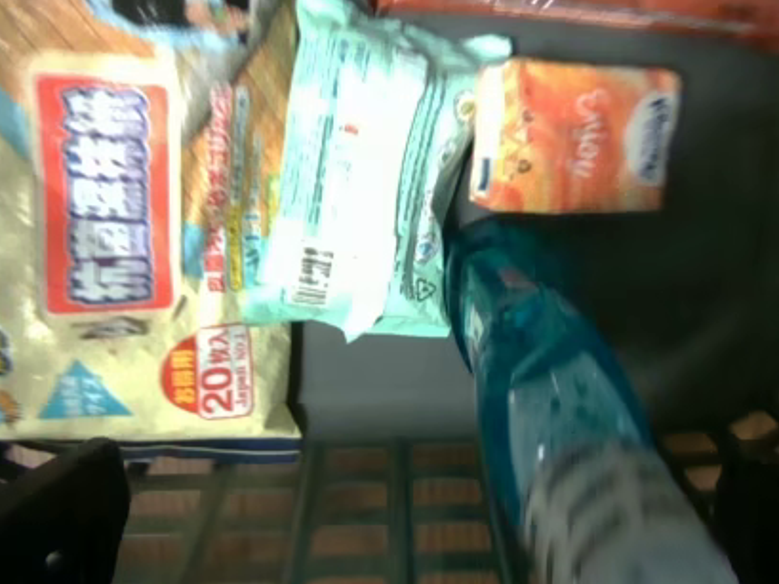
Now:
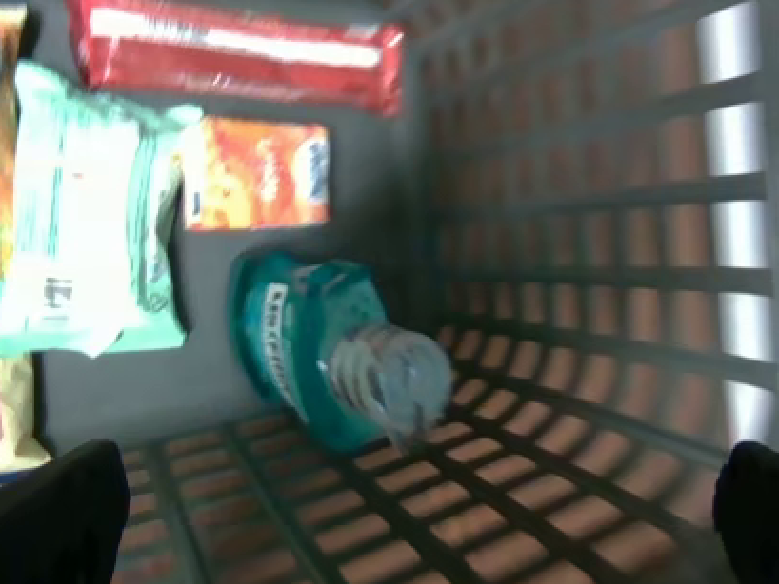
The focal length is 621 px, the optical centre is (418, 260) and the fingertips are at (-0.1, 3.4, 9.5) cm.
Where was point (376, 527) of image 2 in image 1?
out of view
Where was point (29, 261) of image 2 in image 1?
[290, 227]
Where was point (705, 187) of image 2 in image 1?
out of view
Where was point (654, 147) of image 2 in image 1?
out of view
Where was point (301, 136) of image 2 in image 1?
[641, 88]
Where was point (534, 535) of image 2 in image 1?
out of view
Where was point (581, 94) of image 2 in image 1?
out of view
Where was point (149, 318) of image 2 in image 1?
[413, 306]
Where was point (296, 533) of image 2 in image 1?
out of view
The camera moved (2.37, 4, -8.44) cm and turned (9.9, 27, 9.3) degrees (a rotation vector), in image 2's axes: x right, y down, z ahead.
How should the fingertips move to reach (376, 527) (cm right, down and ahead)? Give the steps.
Match in image 1: out of view, so can't triangulate
Depth ≈ 22.9 cm
Right of the camera = (x − centre x) × depth / focal length = (376 − 418) × 22.9 / 621 = -1.5 cm
Down from the camera = (y − centre y) × depth / focal length = (527 − 260) × 22.9 / 621 = 9.8 cm
From the fingertips = (right, down, depth) − fingertips = (-1.5, 9.8, 22.9) − (-0.1, 3.4, 9.5) = (-1.4, 6.4, 13.4) cm
Between the fingers? no
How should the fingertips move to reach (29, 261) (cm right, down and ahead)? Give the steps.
Match in image 1: (290, 227)
Lens distortion: small
Corrected for the turn = (290, 227) rotated by (-9.9, -27, -9.3) degrees = (-76, 397)
Disparity in y = 397 − 261 = 136 px
Pixels from centre = 397 − 260 = 137 px
Depth = (focal length × move down − pixels from centre × move ahead) / disparity = (621 × 4 − 137 × (-8.44)) / 136 = (2484 − (-1156.28)) / 136 = 3640.28 / 136 = 26.8 cm
Right of the camera ≈ -17.0 cm
Down from the camera ≈ 0.0 cm
From the fingertips = (right, down, depth) − fingertips = (-17.0, 0.0, 26.8) − (-0.1, 3.4, 9.5) = (-16.9, -3.4, 17.3) cm
Between the fingers? no
